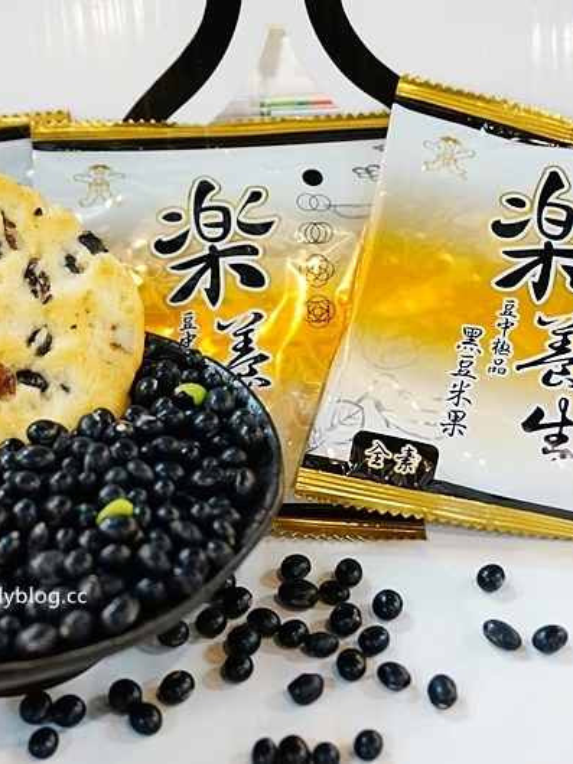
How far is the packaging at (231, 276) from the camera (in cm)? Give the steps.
Edges: (287, 117), (287, 486)
True size ≈ 11.3 cm
Size in the image = 486 - 117 = 369 px
Focal length ≈ 1280 px
Distance from the camera = focal length × true size / size in the image = 1280 × 11.3 / 369 = 39.2 cm
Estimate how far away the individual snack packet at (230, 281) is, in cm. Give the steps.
Edges: (290, 117), (290, 492)
True size ≈ 11.5 cm
Size in the image = 492 - 117 = 375 px
Distance from the camera = focal length × true size / size in the image = 1280 × 11.5 / 375 = 39.3 cm
